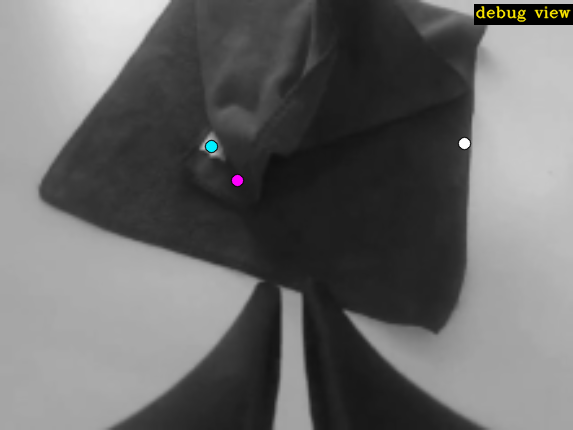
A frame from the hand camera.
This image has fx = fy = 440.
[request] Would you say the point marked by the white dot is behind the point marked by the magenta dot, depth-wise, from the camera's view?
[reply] yes
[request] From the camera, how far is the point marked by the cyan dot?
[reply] 13 in
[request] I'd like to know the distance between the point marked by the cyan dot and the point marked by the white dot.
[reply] 8 in
